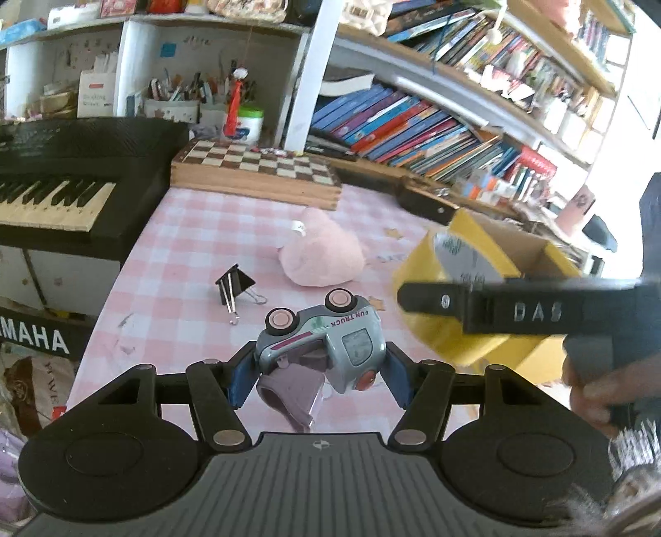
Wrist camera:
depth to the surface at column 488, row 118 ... 733 millimeters
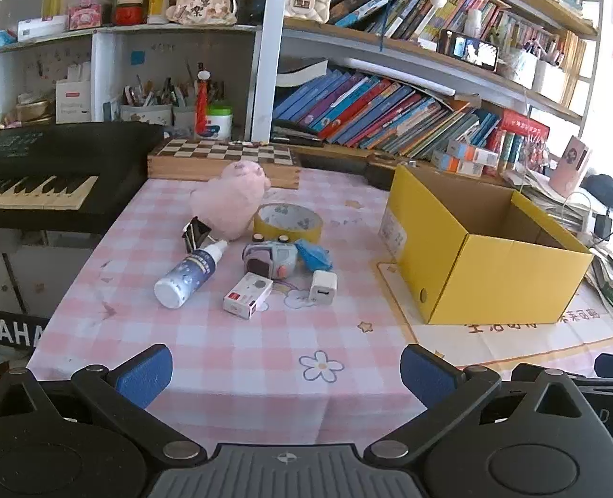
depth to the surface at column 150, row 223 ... 467 millimeters
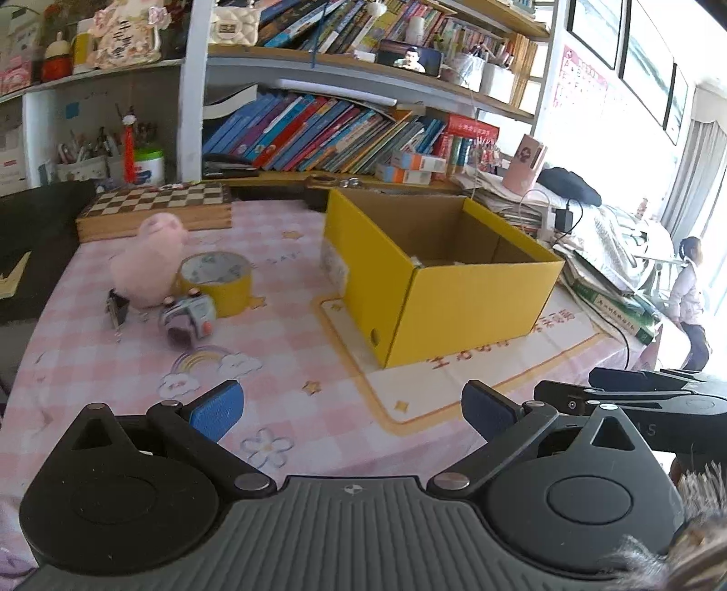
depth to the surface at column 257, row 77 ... 703 millimeters
